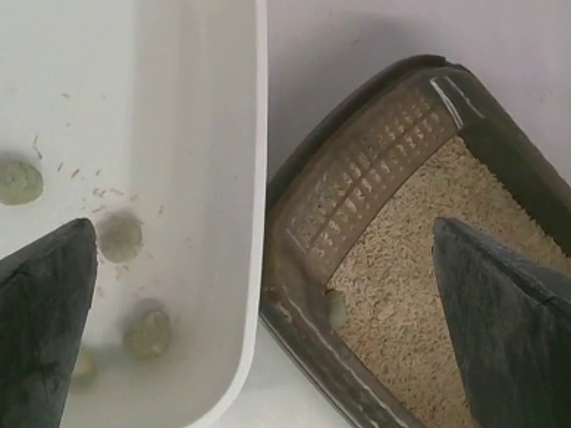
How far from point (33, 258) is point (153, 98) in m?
0.325

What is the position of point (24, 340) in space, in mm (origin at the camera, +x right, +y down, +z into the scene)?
(-49, 24, 108)

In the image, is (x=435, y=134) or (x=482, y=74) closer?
(x=435, y=134)

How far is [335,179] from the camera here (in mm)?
402

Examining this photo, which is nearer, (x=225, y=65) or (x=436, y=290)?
(x=225, y=65)

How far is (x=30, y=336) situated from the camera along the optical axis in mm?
111

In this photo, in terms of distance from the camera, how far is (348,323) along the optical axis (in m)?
0.460

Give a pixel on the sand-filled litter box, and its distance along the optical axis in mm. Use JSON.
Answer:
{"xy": [385, 139], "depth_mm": 418}

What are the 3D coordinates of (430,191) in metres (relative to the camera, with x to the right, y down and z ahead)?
(0.126, -0.020, 0.499)

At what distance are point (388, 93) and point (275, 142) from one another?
10.0cm

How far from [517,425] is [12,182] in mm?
356

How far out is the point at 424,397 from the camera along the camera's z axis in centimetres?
50.0

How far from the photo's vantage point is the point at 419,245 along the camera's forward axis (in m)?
0.496

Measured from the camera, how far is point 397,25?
505 mm

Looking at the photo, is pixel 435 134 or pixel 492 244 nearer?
pixel 492 244

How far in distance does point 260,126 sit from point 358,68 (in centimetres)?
16.0

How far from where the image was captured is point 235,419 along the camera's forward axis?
0.450 meters

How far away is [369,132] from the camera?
0.412 metres
